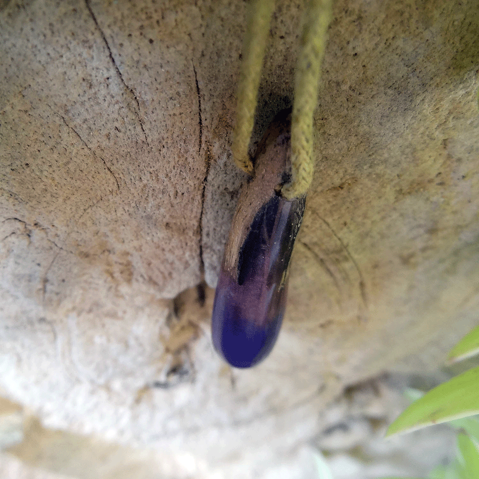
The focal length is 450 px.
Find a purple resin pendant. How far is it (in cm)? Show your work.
Pixel: (258, 257)
Edge pixels: (239, 365), (282, 112)
Size in pixels = √((282 - 239)² + (365 - 112)²) = 257 px
Real size ≈ 4.0 cm
Distance = focal length · real size / size in pixels = 450 · 4.0 / 257 = 7.0 cm
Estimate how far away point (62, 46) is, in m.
0.059
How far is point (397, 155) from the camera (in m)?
0.073
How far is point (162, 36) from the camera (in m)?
0.059
